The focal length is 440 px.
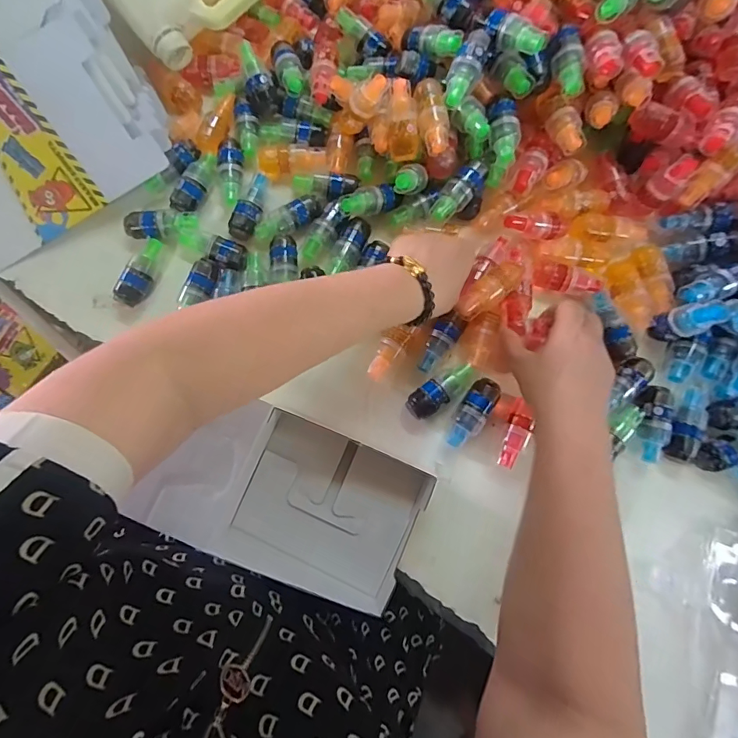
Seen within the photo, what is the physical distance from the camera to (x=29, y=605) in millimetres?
182

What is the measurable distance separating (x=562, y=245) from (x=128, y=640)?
518mm

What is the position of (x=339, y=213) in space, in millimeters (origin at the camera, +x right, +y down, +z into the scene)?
(-36, -173, 473)

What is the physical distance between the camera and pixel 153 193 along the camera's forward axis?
463 mm

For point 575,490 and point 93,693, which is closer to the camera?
point 93,693

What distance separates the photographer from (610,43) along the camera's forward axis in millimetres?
443

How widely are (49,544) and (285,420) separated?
0.271 metres

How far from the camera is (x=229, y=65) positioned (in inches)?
19.23

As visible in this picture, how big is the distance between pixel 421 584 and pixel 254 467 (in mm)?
198

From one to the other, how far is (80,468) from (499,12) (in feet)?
1.754

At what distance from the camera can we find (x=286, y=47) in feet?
1.570

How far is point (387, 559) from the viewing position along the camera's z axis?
1.458 feet

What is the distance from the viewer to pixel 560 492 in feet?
1.206

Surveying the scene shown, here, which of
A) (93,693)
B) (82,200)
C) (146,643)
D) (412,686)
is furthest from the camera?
(412,686)

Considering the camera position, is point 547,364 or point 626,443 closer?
point 547,364

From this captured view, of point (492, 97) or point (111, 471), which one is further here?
point (492, 97)

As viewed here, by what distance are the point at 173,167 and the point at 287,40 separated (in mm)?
219

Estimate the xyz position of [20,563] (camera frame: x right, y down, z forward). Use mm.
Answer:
(-148, 82, 179)

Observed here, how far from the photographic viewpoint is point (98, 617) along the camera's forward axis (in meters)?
0.227

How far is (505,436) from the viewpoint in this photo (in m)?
0.471

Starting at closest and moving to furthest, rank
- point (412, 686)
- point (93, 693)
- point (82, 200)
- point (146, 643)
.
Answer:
point (93, 693) → point (146, 643) → point (82, 200) → point (412, 686)

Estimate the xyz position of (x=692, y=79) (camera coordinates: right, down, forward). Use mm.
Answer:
(330, -302, 472)

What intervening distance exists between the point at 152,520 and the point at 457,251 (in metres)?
0.346
